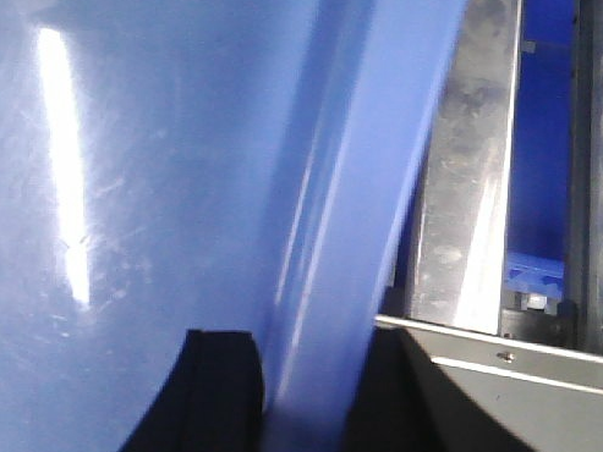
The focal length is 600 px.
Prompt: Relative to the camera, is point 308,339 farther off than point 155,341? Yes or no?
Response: No.

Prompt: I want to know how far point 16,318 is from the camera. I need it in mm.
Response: 169 millimeters.

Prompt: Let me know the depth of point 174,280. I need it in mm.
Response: 169 millimeters.

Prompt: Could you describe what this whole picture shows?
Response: A smooth, shiny blue surface with a curved edge fills much of the close-up view, with two dark gripper fingers at the bottom. To the right are scuffed metal bars with a deeper blue area between them, and a plain grey surface lies below.

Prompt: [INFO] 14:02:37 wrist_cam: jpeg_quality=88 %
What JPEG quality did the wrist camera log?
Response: The wrist camera logged a JPEG quality of 88 %.

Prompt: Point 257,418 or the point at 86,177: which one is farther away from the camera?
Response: The point at 86,177.

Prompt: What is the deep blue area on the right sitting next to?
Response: Scuffed metal bars

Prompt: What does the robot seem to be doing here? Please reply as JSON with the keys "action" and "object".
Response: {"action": "gripping or reaching for an edge", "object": "smooth blue item"}

